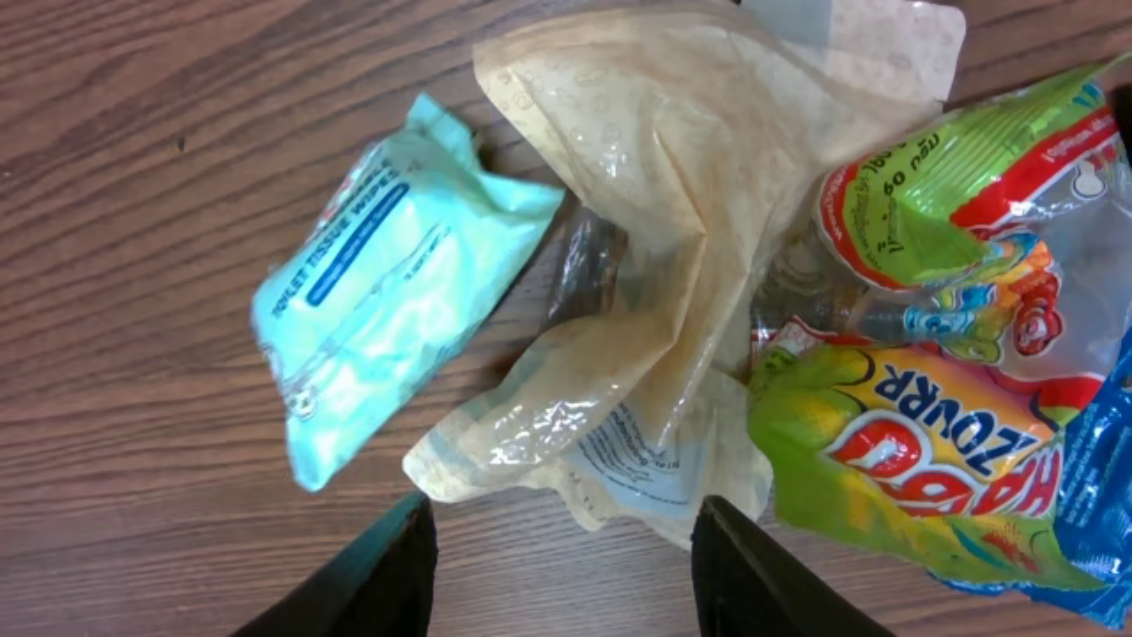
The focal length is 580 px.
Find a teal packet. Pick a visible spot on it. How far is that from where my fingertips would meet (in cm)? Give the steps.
Where the fingertips would meet: at (559, 526), depth ≈ 9.5 cm
Teal packet: at (372, 308), depth ≈ 17.4 cm
Ahead = object depth - fingertip depth = 17.4 - 9.5 = 7.9 cm
Right of the fingertips ≈ -5.7 cm
Down from the fingertips ≈ -3.7 cm
Total distance = √(ahead² + right² + down²) = √(7.9² + (-5.7)² + (-3.7)²) = 10.4 cm
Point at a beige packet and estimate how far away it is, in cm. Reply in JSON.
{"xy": [685, 115], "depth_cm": 13.9}
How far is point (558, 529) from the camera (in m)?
0.247
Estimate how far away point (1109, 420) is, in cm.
17.9
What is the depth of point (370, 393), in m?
0.184
